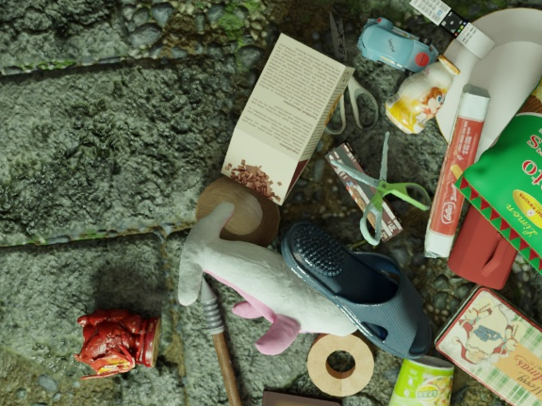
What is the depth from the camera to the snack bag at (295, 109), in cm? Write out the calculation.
Edge pixels: (317, 51), (249, 187)
Physical size across the view ~ 20.2 cm
Apparent size = sqrt((317 - 249)**2 + (187 - 51)**2) = 152 px
Focal length ~ 860 px
Distance from the camera = focal length * physical size / apparent size = 860 * 20.2 / 152 = 114.3 cm
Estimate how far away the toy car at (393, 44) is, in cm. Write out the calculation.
Edge pixels: (366, 21), (435, 60)
Physical size across the view ~ 10.5 cm
Apparent size = sqrt((435 - 366)**2 + (60 - 21)**2) = 79 px
Distance from the camera = focal length * physical size / apparent size = 860 * 10.5 / 79 = 114.3 cm
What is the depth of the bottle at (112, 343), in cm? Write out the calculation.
Edge pixels: (74, 355), (156, 354)
Physical size across the view ~ 11.3 cm
Apparent size = sqrt((156 - 74)**2 + (355 - 354)**2) = 82 px
Distance from the camera = focal length * physical size / apparent size = 860 * 11.3 / 82 = 118.5 cm
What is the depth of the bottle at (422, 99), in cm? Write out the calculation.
Edge pixels: (448, 60), (397, 127)
Physical size across the view ~ 11.1 cm
Apparent size = sqrt((448 - 397)**2 + (127 - 60)**2) = 84 px
Distance from the camera = focal length * physical size / apparent size = 860 * 11.1 / 84 = 113.6 cm
